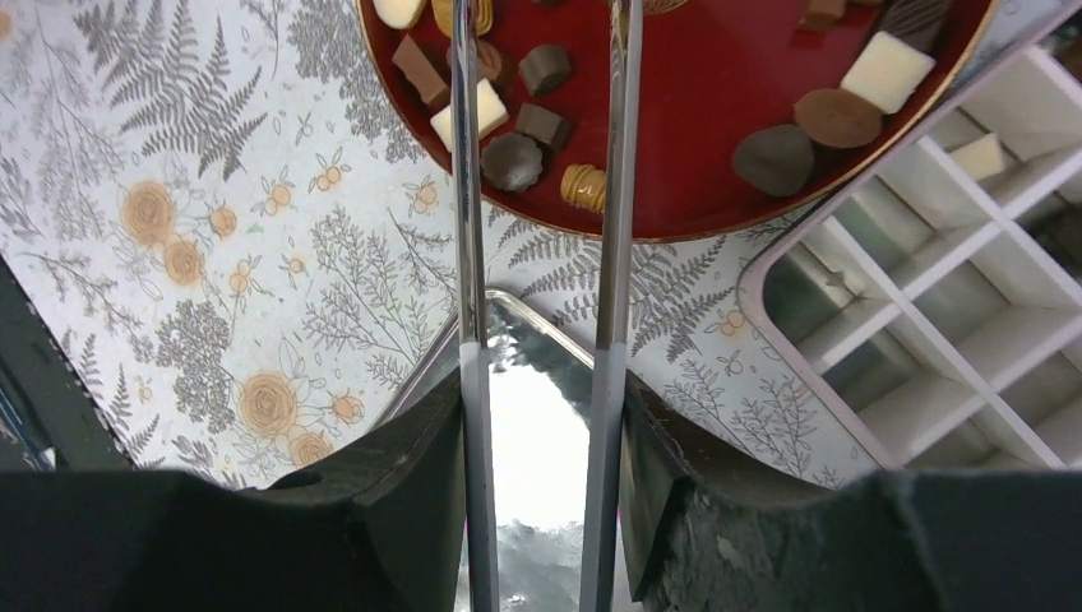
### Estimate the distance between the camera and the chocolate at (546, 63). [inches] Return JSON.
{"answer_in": 10}

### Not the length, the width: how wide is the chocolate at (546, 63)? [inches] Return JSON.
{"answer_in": 1}

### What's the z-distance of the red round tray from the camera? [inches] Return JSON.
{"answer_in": 10}

